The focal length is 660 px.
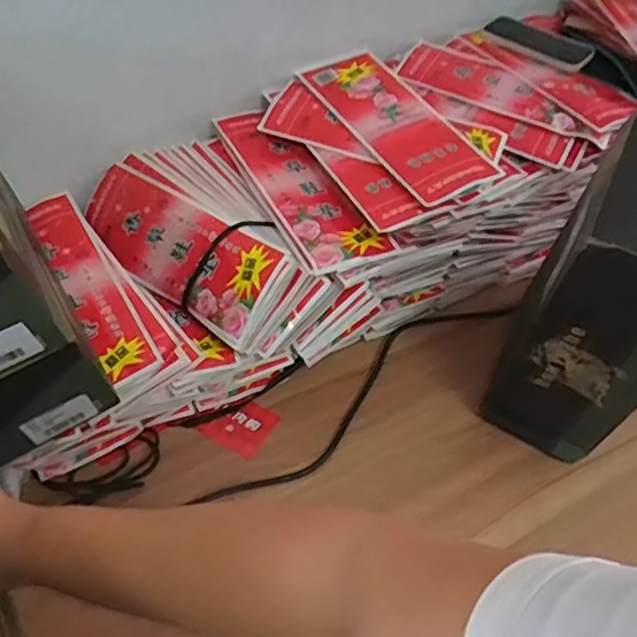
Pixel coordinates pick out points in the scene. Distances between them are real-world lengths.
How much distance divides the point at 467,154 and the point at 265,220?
26.1cm

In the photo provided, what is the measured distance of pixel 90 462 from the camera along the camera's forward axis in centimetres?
74.0

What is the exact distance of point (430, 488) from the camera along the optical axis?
75.9 cm

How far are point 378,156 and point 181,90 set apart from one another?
272 mm

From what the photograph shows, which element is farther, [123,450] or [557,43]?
[557,43]

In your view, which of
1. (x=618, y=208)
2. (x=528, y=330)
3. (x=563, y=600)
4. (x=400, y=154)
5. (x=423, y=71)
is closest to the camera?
(x=563, y=600)

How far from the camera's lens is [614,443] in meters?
0.827

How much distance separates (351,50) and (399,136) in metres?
0.192

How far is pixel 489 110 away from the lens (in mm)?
868

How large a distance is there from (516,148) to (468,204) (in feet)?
0.368

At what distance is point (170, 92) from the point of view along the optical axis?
0.847 metres

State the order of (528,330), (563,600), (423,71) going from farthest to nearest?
(423,71)
(528,330)
(563,600)

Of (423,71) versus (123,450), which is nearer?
(123,450)

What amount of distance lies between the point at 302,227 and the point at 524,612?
1.882 feet

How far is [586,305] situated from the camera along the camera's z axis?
636mm

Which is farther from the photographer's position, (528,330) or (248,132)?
(248,132)

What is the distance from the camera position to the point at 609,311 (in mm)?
628

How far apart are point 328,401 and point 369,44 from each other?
50.4cm

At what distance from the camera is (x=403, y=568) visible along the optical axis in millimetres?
324

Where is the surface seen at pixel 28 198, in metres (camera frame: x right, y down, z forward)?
(-0.360, -0.149, 0.819)

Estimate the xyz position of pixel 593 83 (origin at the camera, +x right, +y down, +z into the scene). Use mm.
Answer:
(388, -332, 932)

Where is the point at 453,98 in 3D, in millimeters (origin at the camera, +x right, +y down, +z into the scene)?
(181, -295, 886)

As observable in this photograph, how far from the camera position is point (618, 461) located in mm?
820
